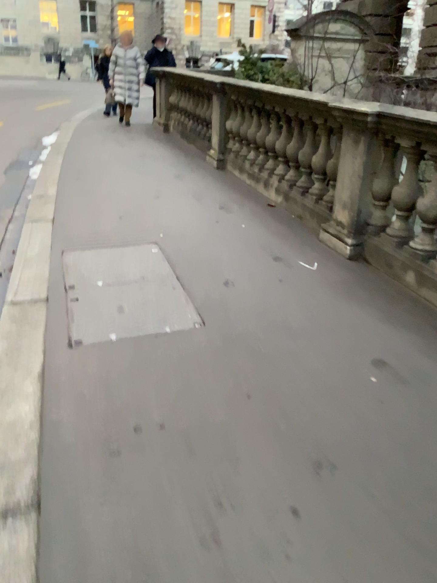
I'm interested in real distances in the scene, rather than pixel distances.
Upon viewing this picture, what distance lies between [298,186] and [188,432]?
3.22 m

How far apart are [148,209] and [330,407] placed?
2983 mm

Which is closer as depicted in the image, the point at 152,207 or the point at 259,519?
the point at 259,519

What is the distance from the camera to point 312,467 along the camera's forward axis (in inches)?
69.8

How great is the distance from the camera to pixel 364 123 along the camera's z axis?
10.9 ft

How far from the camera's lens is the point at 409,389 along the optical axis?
2205 mm

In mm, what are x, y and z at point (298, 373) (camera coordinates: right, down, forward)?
(384, 421, 2293)

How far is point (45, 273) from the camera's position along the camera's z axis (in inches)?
130

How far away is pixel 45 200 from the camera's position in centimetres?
485

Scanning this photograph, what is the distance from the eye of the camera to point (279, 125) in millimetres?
4832

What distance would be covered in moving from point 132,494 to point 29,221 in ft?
10.9

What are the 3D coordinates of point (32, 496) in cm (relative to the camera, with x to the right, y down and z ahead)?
(-63, 72, 164)

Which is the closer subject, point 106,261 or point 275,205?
point 106,261

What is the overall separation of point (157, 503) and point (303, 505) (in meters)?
0.49

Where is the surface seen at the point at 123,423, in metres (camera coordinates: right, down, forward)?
(-0.38, 0.56, 1.95)

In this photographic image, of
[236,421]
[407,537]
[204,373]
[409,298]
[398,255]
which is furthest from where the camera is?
[398,255]

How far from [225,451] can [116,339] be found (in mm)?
961

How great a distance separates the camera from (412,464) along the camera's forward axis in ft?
5.90

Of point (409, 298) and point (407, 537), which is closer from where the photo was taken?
point (407, 537)

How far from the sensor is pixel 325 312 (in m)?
2.84

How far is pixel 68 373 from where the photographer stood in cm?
225

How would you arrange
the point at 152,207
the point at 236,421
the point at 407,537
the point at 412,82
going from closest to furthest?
the point at 407,537
the point at 236,421
the point at 412,82
the point at 152,207

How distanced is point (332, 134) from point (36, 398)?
9.96 ft
